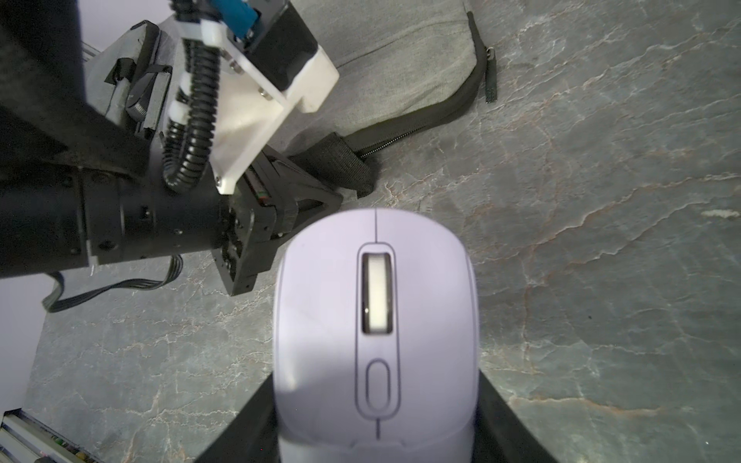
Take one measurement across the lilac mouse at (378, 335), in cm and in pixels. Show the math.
Physical size ≈ 5.4 cm
Edge pixels: (273, 335), (478, 335)
Size in pixels = 478 - 273 = 205 px
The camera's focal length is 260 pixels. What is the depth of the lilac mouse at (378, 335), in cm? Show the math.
Depth = focal length × physical size / size in pixels = 260 × 5.4 / 205 = 6.8 cm
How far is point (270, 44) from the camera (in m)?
0.11
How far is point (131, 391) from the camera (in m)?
0.33
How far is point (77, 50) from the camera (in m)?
0.07
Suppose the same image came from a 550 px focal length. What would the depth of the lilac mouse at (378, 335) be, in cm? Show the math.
Depth = focal length × physical size / size in pixels = 550 × 5.4 / 205 = 14.5 cm
